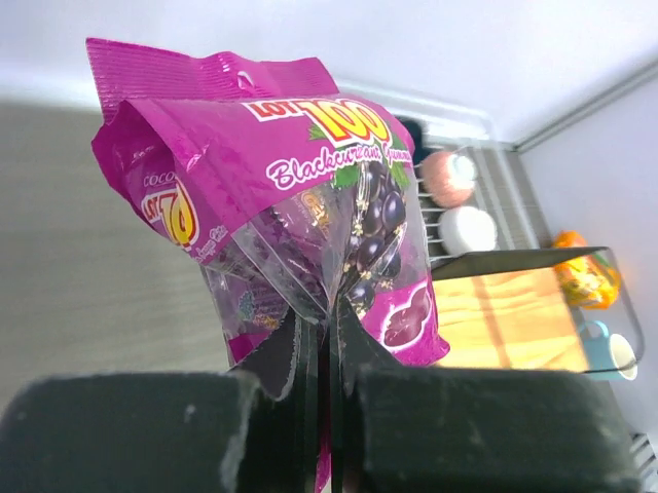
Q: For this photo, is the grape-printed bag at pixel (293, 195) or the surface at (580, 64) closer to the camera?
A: The grape-printed bag at pixel (293, 195).
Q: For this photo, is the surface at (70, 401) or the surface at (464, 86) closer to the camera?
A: The surface at (70, 401).
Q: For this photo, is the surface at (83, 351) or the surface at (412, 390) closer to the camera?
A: The surface at (412, 390).
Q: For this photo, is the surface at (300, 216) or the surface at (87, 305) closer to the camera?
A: The surface at (300, 216).
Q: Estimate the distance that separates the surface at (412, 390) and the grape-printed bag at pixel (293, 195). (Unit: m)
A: 0.100 meters.
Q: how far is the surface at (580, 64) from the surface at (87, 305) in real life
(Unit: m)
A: 0.902 meters.
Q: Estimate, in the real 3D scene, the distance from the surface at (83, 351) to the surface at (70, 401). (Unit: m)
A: 0.447 meters.
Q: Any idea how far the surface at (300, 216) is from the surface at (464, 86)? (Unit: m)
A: 0.711 meters.
